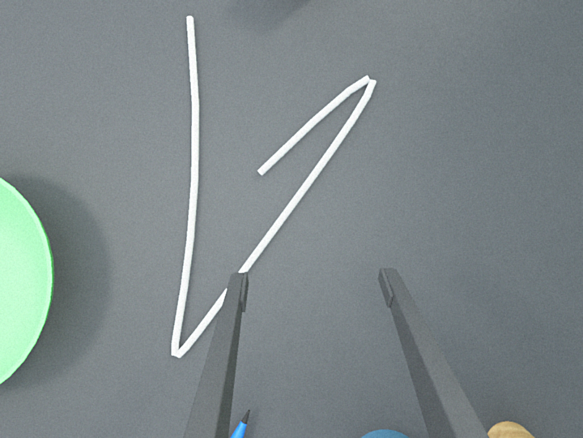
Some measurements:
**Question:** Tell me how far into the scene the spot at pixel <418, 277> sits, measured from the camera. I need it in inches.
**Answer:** About 8.6 inches from the camera.

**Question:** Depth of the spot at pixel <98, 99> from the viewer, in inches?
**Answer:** It's roughly 9.8 inches from the lens.

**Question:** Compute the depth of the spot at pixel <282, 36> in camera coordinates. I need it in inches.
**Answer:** It's about 9.4 inches away.

